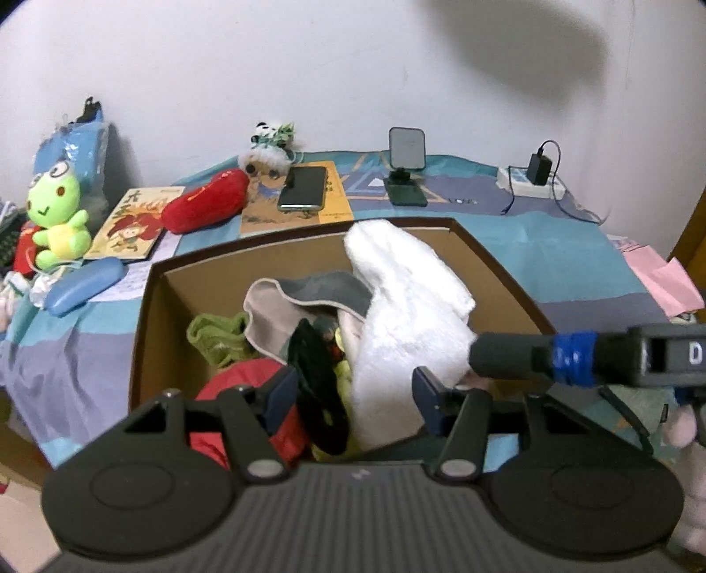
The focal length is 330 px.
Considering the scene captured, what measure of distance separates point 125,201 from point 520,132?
86.5cm

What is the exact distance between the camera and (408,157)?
1.835ft

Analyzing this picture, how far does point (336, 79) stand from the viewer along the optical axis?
0.54 m

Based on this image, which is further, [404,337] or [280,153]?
[280,153]

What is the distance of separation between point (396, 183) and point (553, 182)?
1.288 feet

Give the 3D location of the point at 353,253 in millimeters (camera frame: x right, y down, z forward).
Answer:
(-7, -30, 256)

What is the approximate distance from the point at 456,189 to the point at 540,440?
2.094 ft

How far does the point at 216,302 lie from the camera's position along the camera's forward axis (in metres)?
0.31

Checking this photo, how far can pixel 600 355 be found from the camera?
0.09 m

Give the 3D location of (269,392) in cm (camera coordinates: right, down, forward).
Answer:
(-3.3, 3.6, 11.0)

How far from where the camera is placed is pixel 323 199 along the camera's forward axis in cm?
52.7

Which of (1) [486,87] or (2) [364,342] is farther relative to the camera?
(1) [486,87]

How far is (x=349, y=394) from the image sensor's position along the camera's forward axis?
228mm

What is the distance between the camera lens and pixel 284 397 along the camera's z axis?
0.391 feet

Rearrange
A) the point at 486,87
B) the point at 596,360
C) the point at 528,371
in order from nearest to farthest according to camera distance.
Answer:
the point at 596,360 → the point at 528,371 → the point at 486,87

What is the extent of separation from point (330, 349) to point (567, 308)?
354 mm

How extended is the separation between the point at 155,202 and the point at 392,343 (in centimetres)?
53.1

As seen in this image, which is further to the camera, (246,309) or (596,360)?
(246,309)

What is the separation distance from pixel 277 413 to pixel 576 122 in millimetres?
894

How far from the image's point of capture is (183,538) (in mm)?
36

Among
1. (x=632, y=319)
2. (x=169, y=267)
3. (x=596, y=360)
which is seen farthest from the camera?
(x=632, y=319)

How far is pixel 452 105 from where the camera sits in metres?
0.59

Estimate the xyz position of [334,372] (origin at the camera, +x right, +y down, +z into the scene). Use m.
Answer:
(-0.022, 0.061, 0.244)
